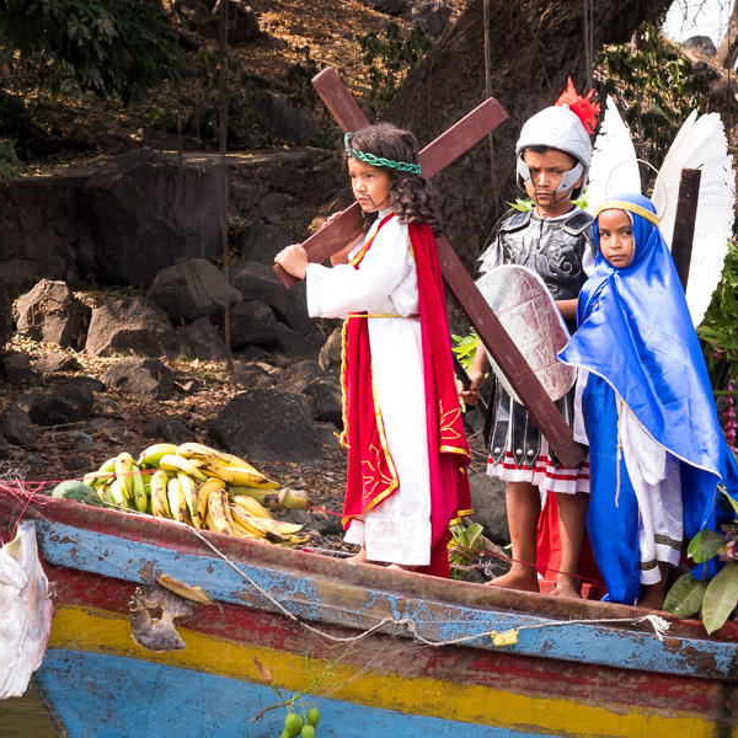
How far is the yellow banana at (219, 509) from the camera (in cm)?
779.7
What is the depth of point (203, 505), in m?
7.875
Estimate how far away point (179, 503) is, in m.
7.691
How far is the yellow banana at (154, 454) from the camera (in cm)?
812.5
